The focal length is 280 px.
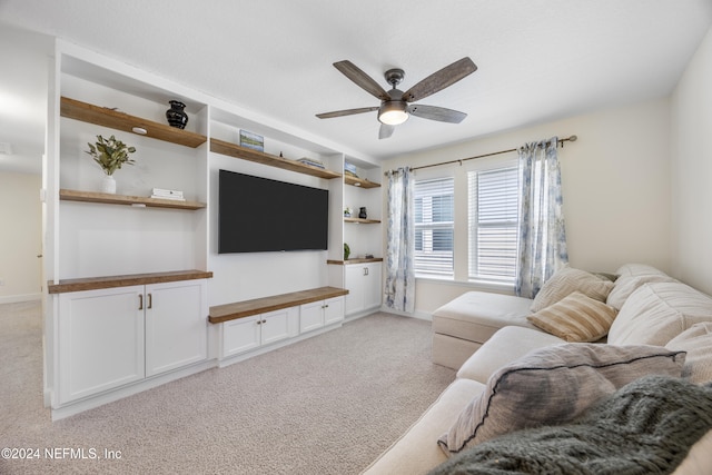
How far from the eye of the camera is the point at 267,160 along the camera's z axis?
3.27 metres

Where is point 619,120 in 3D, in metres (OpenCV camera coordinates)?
(2.70, -1.20, 2.84)

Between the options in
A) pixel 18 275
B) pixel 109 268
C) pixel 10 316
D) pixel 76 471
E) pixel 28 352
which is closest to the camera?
pixel 76 471

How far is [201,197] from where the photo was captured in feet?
8.72

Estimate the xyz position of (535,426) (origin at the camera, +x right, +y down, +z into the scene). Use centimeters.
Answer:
(42, 45, 65)

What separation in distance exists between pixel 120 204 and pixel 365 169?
11.3ft

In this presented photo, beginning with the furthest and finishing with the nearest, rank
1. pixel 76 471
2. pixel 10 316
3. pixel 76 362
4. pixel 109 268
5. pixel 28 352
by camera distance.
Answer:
pixel 10 316
pixel 28 352
pixel 109 268
pixel 76 362
pixel 76 471

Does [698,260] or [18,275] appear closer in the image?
[698,260]

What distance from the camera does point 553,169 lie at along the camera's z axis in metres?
3.10

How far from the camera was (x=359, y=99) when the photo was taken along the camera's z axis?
8.77 feet

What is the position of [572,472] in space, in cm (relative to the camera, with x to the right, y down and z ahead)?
(36, 39, 46)

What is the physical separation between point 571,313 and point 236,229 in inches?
120

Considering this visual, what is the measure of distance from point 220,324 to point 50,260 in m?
1.26

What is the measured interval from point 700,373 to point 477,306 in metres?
1.98

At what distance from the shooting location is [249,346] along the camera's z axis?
276 centimetres

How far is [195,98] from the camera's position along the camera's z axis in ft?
8.30

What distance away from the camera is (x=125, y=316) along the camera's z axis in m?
2.10

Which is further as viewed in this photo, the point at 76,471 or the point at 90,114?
the point at 90,114

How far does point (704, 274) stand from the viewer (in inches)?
73.7

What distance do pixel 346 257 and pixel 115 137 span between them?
2.88m

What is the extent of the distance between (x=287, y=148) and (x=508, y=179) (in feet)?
9.49

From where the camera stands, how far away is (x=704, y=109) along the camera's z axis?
1.86 metres

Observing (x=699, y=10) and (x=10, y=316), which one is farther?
(x=10, y=316)
